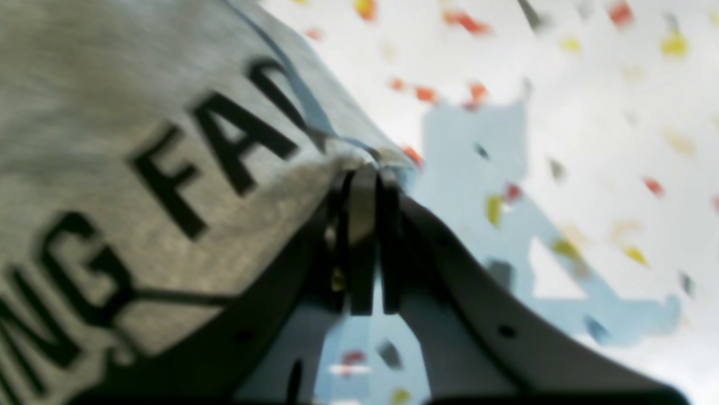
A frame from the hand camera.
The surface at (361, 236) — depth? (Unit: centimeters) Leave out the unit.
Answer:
8.8
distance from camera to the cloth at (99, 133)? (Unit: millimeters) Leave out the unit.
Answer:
127
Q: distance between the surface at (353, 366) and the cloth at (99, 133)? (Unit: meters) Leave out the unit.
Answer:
0.131
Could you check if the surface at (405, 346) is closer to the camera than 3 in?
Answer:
nope
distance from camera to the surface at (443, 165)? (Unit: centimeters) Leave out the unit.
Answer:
13.8
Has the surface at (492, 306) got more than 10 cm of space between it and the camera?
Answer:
nope
